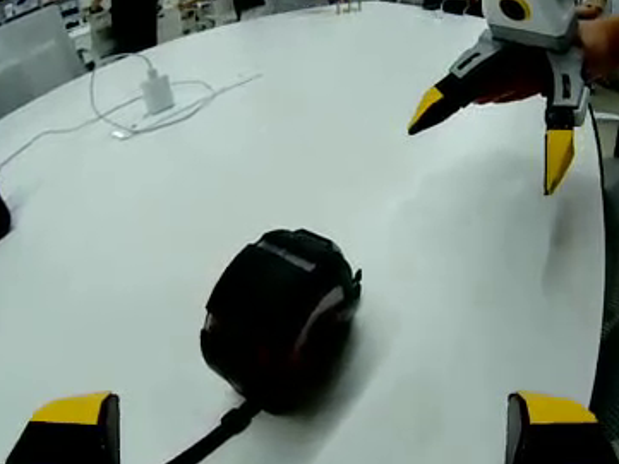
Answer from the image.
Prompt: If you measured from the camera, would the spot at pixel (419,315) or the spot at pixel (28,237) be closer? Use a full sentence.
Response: Comparing the spot at pixel (419,315) with the spot at pixel (28,237), the nearer to the camera is the spot at pixel (419,315).

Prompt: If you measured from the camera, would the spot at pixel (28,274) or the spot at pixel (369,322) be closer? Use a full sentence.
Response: Comparing the spot at pixel (28,274) with the spot at pixel (369,322), the nearer to the camera is the spot at pixel (369,322).

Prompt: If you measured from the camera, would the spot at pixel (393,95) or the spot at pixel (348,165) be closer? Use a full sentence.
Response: Comparing the spot at pixel (393,95) with the spot at pixel (348,165), the nearer to the camera is the spot at pixel (348,165).

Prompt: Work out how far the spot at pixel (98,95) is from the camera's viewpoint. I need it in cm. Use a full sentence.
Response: Seen from the camera, the spot at pixel (98,95) lies at a depth of 66.5 centimeters.

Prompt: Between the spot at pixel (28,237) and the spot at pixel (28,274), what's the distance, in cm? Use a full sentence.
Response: distance from the spot at pixel (28,237) to the spot at pixel (28,274) is roughly 6.7 centimeters

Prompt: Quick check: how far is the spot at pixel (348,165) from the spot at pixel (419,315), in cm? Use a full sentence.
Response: As the crow flies, the spot at pixel (348,165) to the spot at pixel (419,315) is 19.4 centimeters.

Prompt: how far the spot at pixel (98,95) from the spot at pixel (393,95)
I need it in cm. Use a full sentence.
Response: The 3D distance between the spot at pixel (98,95) and the spot at pixel (393,95) comes to 61.9 centimeters.

